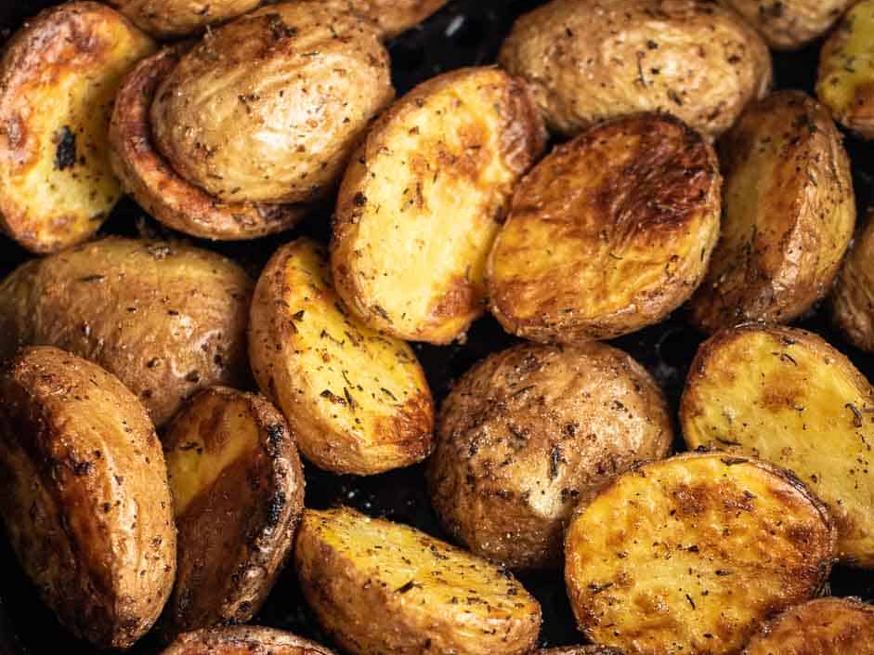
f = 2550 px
- the golden brown potato half at pixel (431, 203) depth (from camera): 44.5 cm
- Distance (the golden brown potato half at pixel (431, 203), the cut surface of potato at pixel (694, 558)): 7.8 cm
- the point at (254, 487) → the point at (191, 301) length: 4.1 cm
- the cut surface of potato at pixel (694, 558) z distance from camera: 42.4 cm
